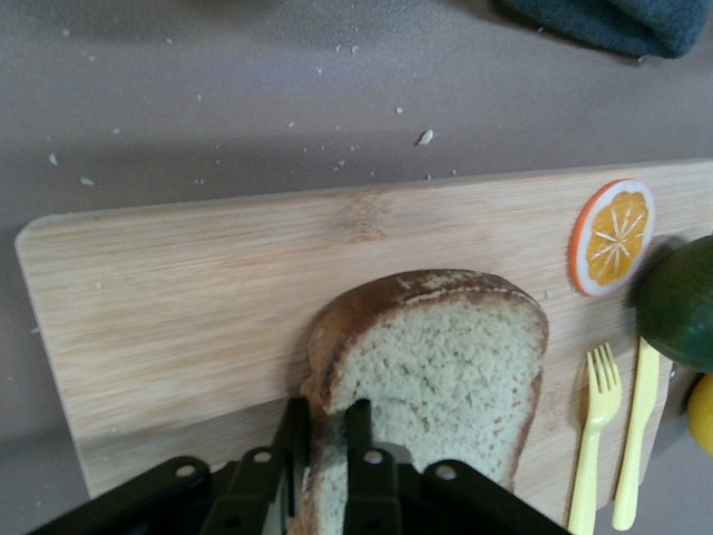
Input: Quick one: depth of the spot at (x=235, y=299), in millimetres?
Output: 137 mm
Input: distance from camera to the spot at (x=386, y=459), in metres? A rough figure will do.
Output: 0.12 m
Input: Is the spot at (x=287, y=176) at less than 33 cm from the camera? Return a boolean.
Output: true
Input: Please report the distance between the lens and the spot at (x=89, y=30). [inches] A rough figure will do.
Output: 4 in
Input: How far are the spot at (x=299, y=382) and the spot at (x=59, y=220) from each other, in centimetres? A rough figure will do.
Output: 9 cm
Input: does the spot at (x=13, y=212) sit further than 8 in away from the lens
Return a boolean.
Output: false
